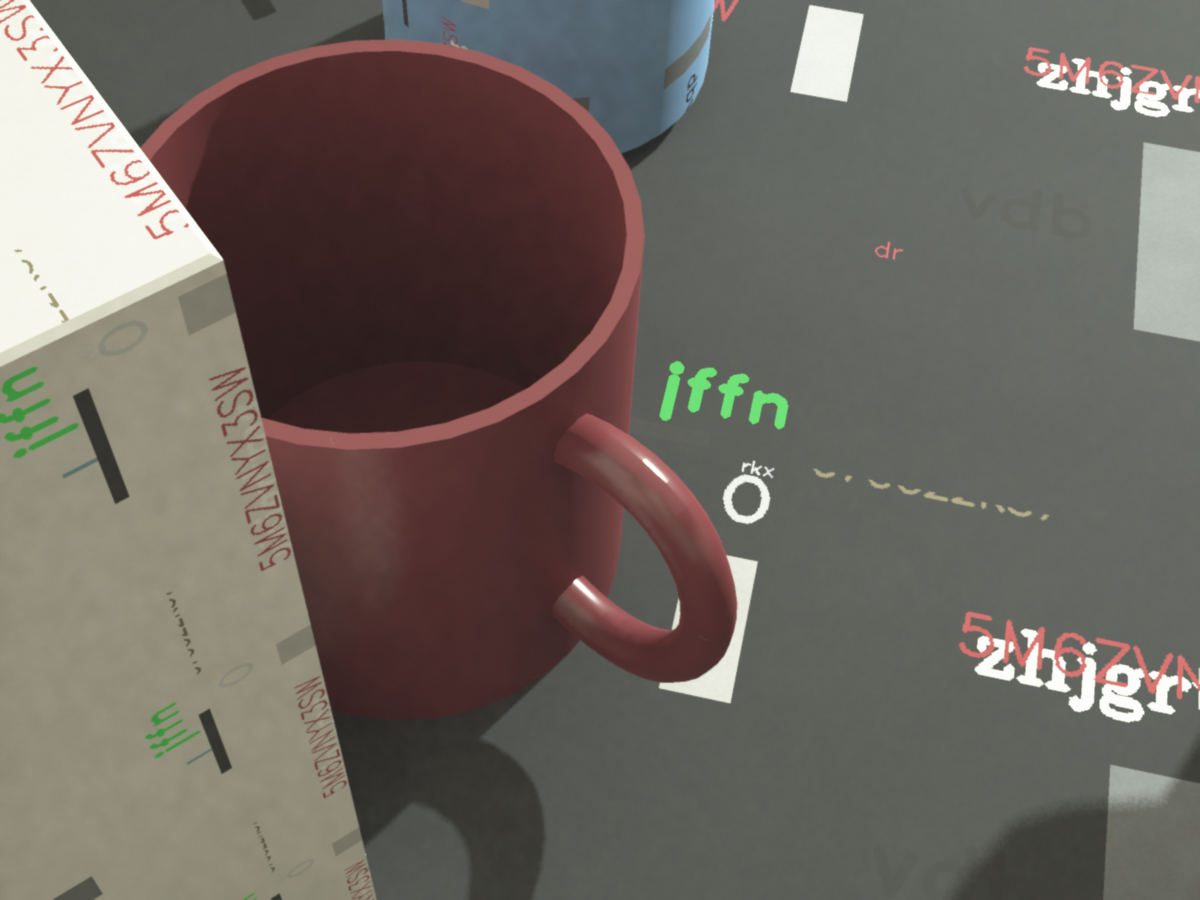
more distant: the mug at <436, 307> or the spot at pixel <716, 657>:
The mug at <436, 307>
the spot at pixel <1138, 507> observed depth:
37.7 centimetres
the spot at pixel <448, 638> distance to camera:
31.7 centimetres
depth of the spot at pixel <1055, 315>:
40.7 centimetres
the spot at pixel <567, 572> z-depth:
32.3 centimetres
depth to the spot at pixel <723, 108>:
44.3 centimetres
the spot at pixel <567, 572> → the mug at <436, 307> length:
7.9 centimetres
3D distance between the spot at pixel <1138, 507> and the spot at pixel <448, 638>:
16.2 centimetres
